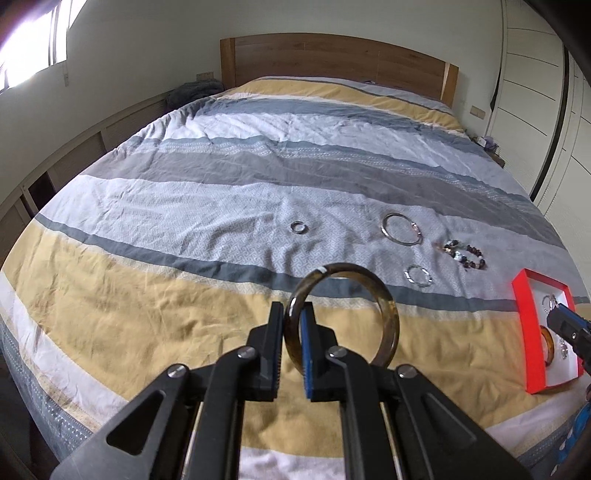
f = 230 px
Which one is less deep in the scene, the point at (315, 115) or the bed at (148, 314)?
Looks like the bed at (148, 314).
Along the viewing direction, how far away is the point at (251, 322)?
I'd say 22.2cm.
how far is it the bed at (148, 314) to the point at (315, 115)
Roughly 86.5cm in a straight line.
Would you say the point at (120, 353) sits under 10cm away from the camera? Reply YES or NO.
NO
Is the point at (482, 201) more distant from the camera than 20cm? Reply YES or NO.
YES
